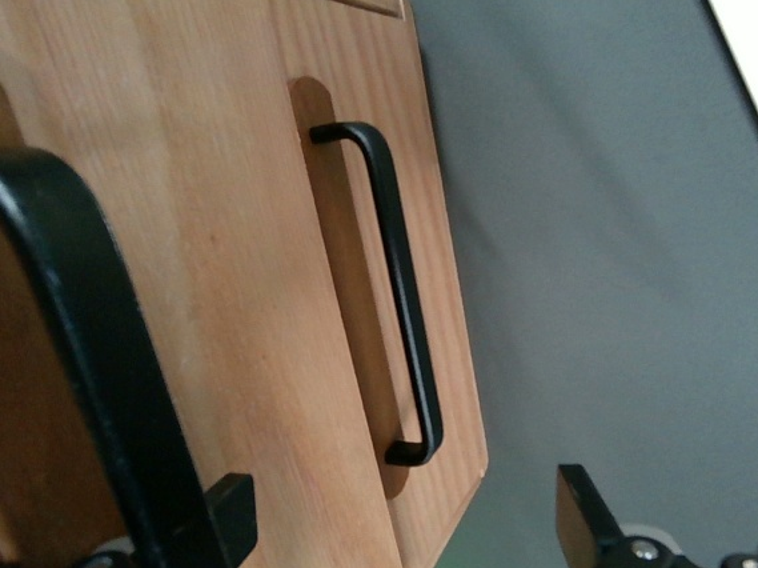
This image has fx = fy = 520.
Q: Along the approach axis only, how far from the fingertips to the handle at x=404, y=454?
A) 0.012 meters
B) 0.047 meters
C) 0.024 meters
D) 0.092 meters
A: D
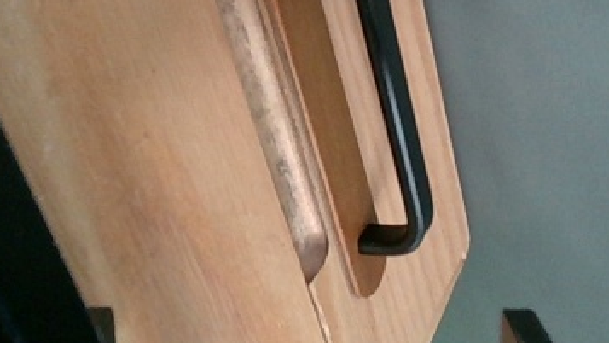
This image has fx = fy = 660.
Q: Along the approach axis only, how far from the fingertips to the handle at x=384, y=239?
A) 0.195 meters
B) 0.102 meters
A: B
